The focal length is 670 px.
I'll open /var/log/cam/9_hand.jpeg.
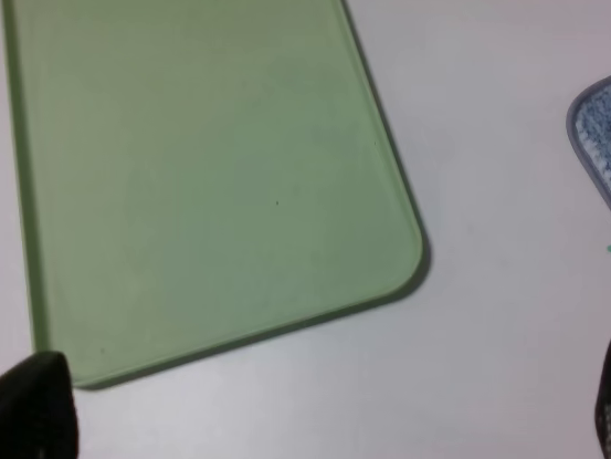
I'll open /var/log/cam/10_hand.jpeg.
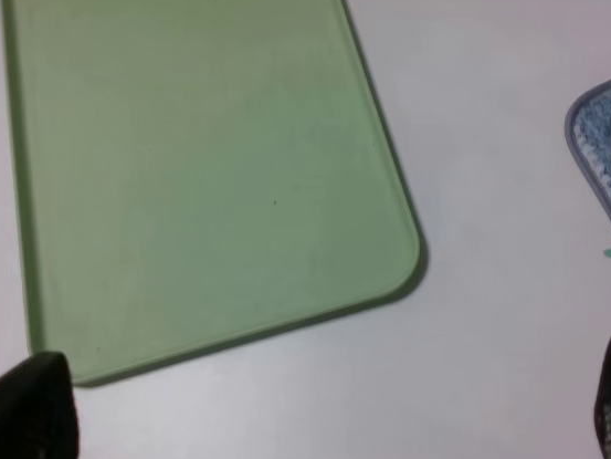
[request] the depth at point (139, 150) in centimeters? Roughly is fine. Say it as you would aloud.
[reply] fifty centimetres
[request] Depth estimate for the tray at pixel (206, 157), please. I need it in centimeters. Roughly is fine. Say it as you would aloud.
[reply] forty-nine centimetres
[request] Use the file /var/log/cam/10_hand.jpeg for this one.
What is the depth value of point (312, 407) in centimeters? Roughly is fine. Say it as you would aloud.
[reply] forty-one centimetres
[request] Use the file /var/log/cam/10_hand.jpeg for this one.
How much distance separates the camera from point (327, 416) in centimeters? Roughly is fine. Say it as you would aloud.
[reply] forty-one centimetres
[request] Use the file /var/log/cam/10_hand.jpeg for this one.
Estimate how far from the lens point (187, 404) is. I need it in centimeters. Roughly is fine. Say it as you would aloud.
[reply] forty-three centimetres
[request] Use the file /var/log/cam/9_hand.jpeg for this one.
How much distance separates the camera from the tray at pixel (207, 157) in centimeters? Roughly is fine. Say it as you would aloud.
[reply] forty-nine centimetres
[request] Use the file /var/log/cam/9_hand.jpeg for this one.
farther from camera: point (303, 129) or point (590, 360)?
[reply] point (303, 129)
